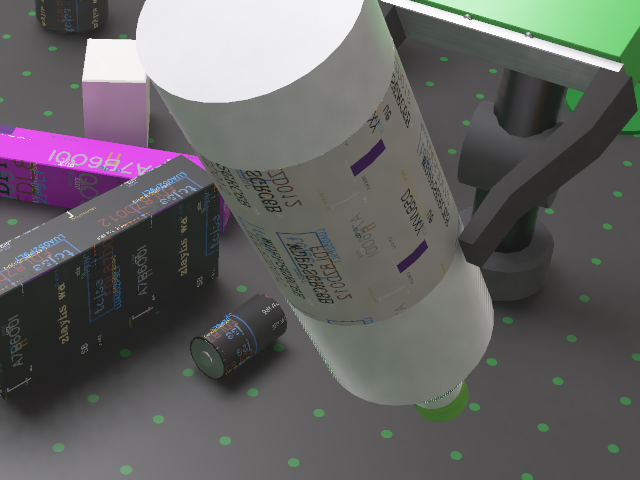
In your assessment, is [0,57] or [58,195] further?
[0,57]

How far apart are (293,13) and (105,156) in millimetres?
561

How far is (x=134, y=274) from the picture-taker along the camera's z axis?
90.2 centimetres

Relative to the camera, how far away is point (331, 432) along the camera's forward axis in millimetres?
865

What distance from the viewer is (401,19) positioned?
2.213 ft

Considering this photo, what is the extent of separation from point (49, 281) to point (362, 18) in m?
0.428

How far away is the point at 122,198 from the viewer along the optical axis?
0.898 metres

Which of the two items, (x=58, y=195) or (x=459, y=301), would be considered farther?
(x=58, y=195)

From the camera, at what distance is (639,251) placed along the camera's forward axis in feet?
3.388

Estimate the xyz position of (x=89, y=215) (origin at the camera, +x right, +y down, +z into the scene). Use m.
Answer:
(-0.151, -0.016, 0.881)

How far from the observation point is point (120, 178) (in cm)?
100.0

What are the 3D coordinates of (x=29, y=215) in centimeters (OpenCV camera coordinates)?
(-21.9, -1.8, 101.7)

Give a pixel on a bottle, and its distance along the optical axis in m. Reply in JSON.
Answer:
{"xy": [330, 184], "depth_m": 0.504}

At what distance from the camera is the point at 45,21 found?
1.218m

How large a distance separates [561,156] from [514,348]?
14.43 inches

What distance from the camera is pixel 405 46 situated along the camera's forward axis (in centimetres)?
124.8

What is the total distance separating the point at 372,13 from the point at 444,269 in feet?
0.471

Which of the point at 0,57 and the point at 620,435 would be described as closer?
the point at 620,435
